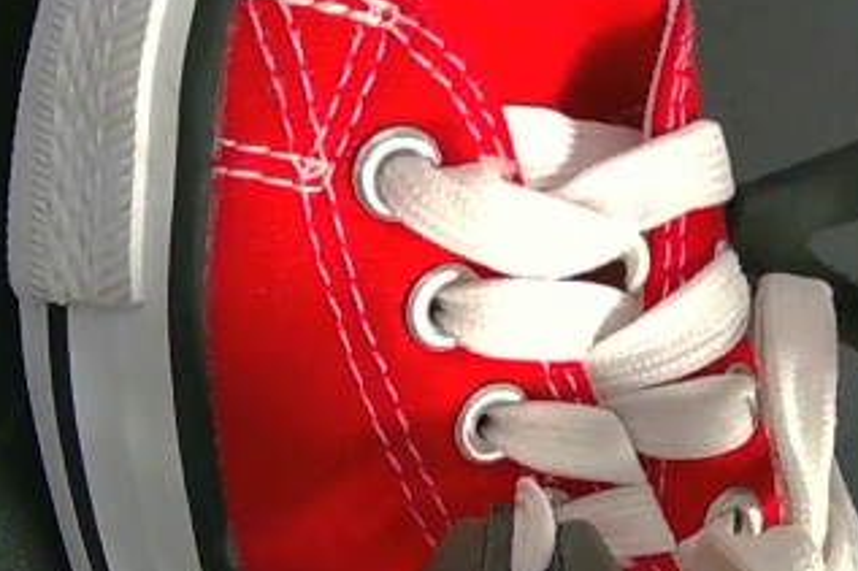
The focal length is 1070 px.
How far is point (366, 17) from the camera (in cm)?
10.6
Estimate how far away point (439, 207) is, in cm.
10.9
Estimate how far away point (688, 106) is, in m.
0.136
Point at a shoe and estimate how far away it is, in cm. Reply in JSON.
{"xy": [374, 171], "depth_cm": 10.9}
